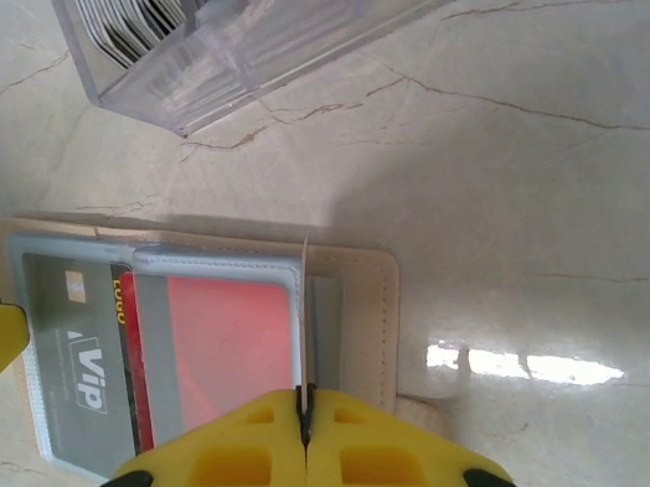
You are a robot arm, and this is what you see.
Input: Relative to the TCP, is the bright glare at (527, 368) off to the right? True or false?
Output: True
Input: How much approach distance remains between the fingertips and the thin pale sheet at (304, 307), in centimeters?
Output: 4.1 cm
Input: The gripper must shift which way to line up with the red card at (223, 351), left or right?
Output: Left
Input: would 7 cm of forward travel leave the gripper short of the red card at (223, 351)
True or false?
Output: False
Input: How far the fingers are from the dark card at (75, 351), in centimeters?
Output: 11.9 cm
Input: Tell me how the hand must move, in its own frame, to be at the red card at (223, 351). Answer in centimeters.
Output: Left 2.4 cm / down 2.4 cm / forward 4.8 cm
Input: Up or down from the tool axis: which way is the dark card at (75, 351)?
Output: Down
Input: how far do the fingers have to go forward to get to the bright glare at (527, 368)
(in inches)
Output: 1.0 in
